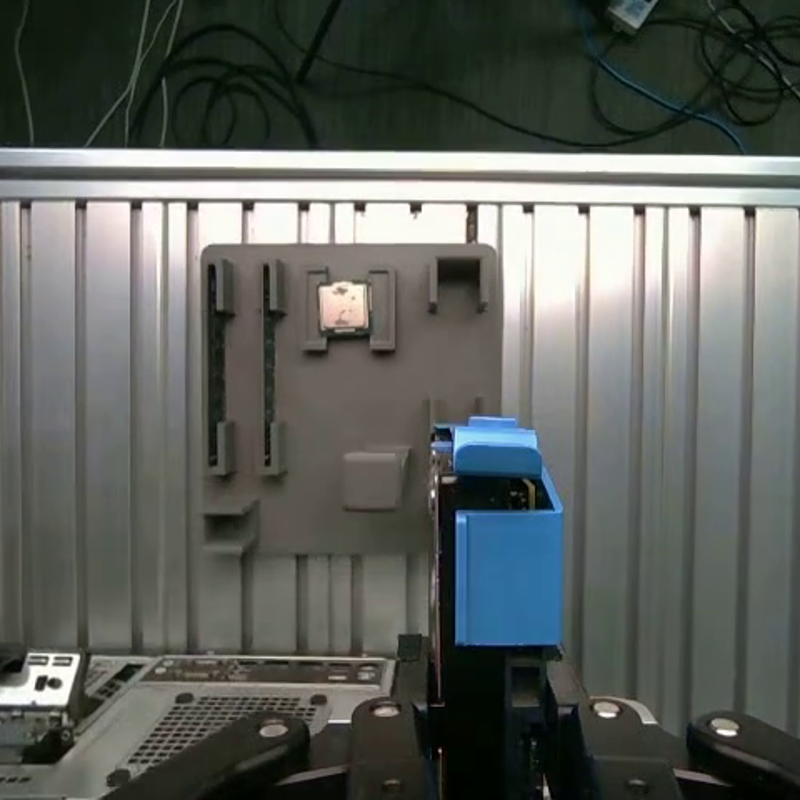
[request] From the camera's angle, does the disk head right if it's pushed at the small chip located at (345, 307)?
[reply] No
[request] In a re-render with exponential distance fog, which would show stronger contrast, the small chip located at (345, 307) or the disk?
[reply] The disk
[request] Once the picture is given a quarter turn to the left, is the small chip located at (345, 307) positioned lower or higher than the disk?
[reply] Lower
